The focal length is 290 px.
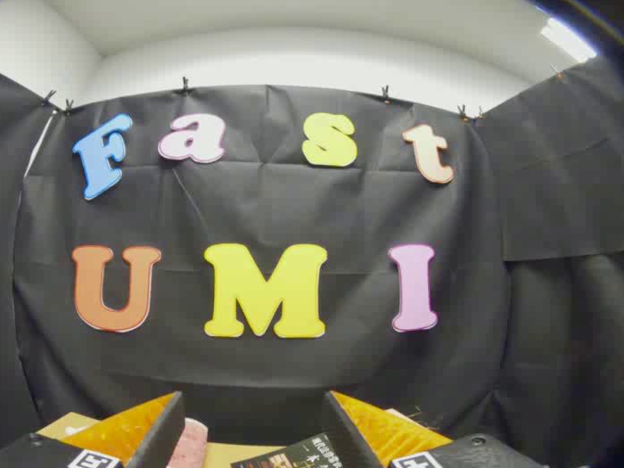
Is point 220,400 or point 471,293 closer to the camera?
point 220,400

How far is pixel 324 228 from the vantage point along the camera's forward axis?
2.857 ft

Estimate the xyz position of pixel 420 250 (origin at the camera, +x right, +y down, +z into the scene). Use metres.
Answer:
(0.356, 0.054, 0.891)

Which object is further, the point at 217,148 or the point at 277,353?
the point at 217,148

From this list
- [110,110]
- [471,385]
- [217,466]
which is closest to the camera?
[217,466]

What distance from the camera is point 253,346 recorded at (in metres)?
0.739

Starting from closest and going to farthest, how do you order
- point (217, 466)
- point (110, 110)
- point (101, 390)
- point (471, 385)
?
point (217, 466)
point (101, 390)
point (471, 385)
point (110, 110)

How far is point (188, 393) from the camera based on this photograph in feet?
2.148

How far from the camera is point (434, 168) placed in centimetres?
99.3

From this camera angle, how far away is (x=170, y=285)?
29.70 inches

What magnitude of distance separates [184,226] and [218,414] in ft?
2.200

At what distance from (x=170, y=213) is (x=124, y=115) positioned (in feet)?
1.947

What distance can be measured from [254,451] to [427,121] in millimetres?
1478

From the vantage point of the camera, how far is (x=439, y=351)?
32.27 inches

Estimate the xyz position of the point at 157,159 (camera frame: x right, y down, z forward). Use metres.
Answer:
(-0.516, -0.315, 0.860)

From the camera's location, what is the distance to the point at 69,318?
644 millimetres

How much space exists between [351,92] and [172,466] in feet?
4.789

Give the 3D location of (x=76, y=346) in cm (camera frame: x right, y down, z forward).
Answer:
(-74.9, 39.7, 61.8)

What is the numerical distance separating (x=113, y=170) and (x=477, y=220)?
4.396 ft

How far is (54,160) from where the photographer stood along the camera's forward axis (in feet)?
2.542

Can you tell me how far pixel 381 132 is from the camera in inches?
39.98

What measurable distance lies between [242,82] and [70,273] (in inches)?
42.11

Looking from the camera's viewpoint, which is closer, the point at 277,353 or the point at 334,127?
the point at 277,353
